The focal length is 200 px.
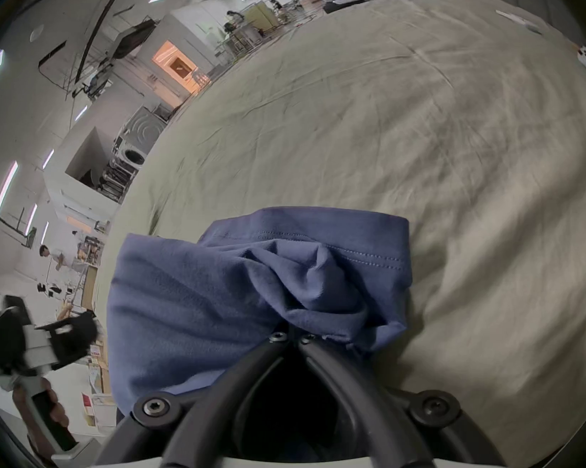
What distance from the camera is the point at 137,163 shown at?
219.3 cm

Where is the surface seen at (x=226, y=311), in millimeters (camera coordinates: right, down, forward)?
(-38, 44, 106)

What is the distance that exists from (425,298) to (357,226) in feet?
0.16

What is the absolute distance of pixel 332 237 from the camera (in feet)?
0.33

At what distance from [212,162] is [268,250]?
0.643ft

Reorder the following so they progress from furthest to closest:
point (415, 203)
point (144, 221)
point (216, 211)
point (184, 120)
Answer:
point (184, 120) > point (144, 221) > point (216, 211) > point (415, 203)

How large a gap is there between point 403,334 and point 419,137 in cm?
11.9

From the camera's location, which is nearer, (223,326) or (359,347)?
(359,347)

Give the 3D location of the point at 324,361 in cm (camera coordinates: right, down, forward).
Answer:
(1.2, 4.8, 6.6)

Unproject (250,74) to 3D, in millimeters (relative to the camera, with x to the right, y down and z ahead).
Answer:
(-104, -386, 385)

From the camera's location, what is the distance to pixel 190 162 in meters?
0.30

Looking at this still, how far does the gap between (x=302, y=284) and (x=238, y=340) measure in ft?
0.17

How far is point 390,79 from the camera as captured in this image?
0.462 ft

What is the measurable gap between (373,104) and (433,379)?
0.19m

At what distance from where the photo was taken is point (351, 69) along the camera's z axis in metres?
0.18

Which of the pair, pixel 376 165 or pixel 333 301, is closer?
pixel 333 301

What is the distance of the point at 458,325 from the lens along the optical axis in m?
0.06

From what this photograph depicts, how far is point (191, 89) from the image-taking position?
527.6 centimetres

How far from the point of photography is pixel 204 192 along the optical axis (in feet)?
0.73

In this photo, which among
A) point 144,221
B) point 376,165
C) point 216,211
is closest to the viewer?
point 376,165

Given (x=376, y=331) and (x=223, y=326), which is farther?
(x=223, y=326)

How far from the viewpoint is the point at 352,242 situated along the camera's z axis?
0.309 ft

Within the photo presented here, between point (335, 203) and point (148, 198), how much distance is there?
0.47 metres
